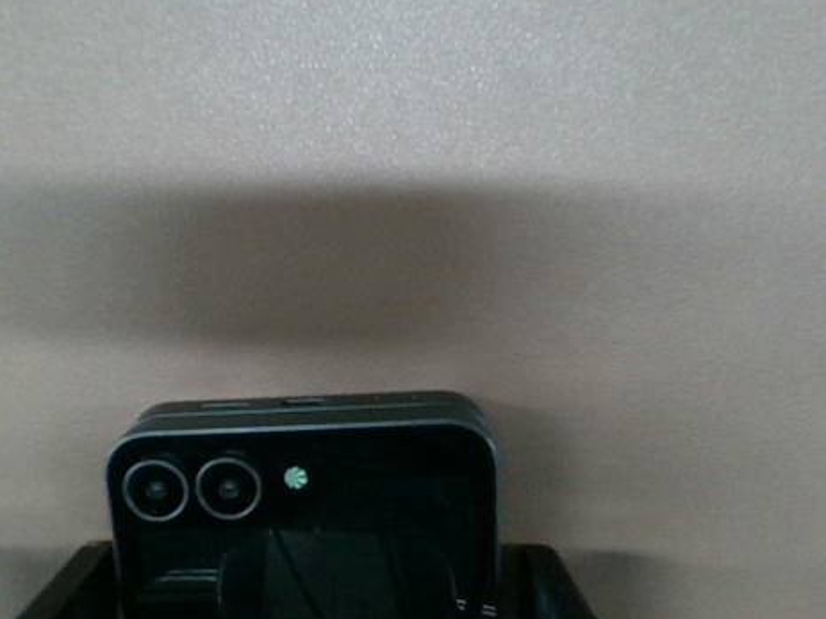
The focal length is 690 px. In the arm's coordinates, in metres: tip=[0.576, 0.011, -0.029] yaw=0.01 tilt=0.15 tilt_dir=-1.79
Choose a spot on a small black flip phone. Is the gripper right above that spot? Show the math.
Small black flip phone: pixel (307, 584)
Going straight down, the gripper lands at: (317, 565)
Offset right in the picture ≈ 0.001 m
Offset up in the picture ≈ 0.017 m (measured parallel to the ground, though from here the point appears below the landing spot)
Picture right, in the arm's axes = (cos(yaw), sin(yaw)) = (cos(0.01), sin(0.01)) = (1.000, 0.010)
Picture up, in the arm's axes = (-sin(yaw), cos(yaw)) = (-0.010, 1.000)
Move = offset right × picture right + offset up × picture up = 0.001 × (1.000, 0.010) + 0.017 × (-0.010, 1.000) = (0.001, 0.017) m
Goal = tip + move = (0.576, 0.011) + (0.001, 0.017) = (0.577, 0.028) m
Length of the move = √(0.001² + 0.017²) = 0.017 m
Lined up (within 0.02 m)? 0.017 < 0.02, so yes
